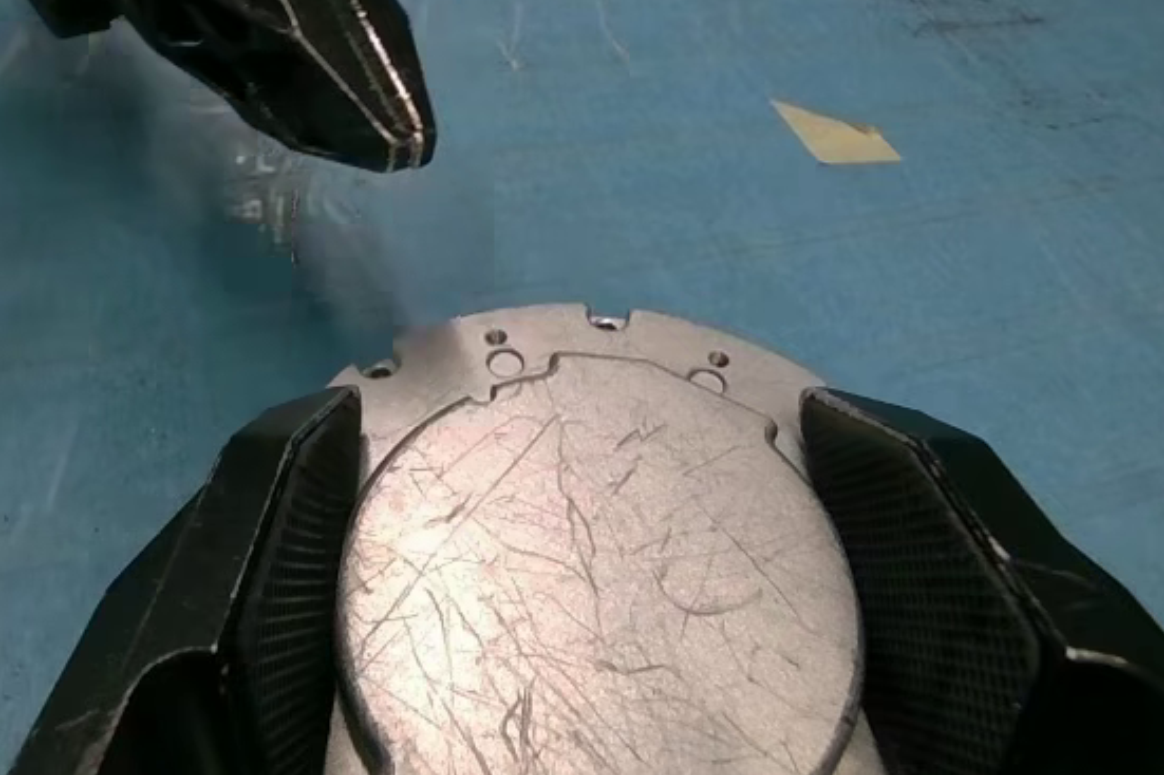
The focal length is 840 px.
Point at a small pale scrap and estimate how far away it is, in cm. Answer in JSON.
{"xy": [835, 140], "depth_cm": 24.0}
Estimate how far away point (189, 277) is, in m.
0.19
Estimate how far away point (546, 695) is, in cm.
7.5
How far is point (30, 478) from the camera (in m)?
0.15
